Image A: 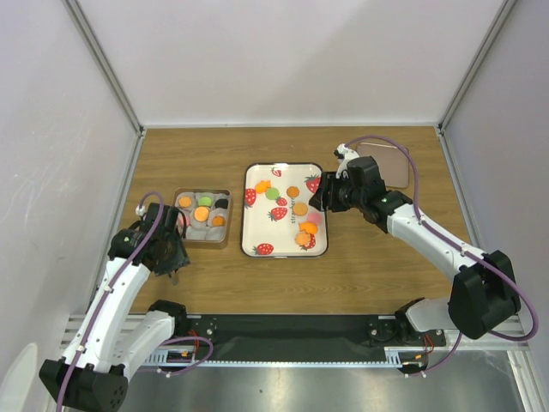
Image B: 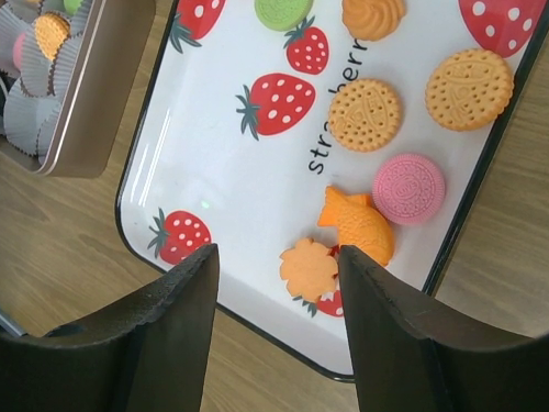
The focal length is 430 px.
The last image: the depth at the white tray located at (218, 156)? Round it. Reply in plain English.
The white tray located at (218, 156) lies at roughly 34cm from the camera.
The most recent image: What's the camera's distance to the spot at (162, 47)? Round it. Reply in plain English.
From where the picture was taken, the spot at (162, 47) is about 35cm away.
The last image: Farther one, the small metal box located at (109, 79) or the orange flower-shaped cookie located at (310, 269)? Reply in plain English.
Given the small metal box located at (109, 79) and the orange flower-shaped cookie located at (310, 269), the farther one from the lens is the small metal box.
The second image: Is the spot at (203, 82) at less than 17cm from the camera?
No
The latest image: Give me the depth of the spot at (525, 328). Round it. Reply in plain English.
From the lens, the spot at (525, 328) is about 25cm away.
